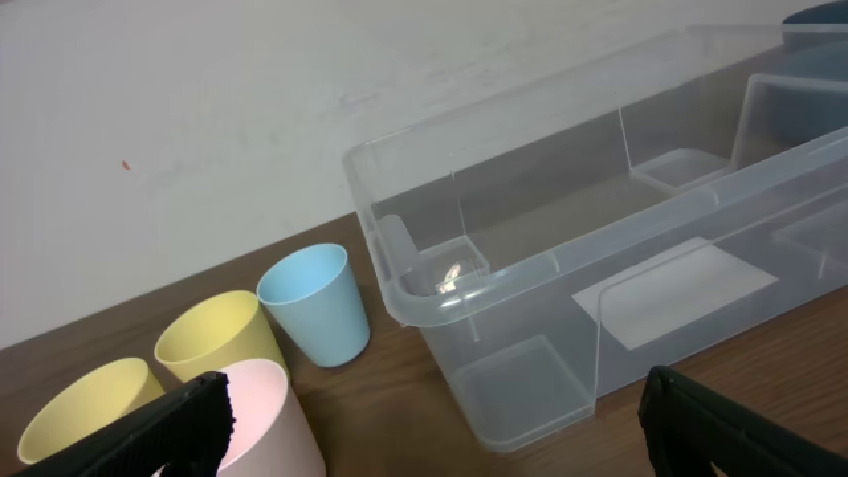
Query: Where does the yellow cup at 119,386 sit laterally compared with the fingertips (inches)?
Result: 8.7 in left
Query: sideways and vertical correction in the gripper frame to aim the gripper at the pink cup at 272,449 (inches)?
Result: 3.1 in left, 4.7 in down
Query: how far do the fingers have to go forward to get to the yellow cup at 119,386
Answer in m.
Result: Around 0.157 m
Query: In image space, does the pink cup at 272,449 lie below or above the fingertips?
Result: Below
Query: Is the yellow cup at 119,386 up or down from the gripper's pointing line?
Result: Down
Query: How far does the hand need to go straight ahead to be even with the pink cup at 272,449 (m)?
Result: Around 0.077 m
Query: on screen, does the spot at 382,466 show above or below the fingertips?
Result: Below
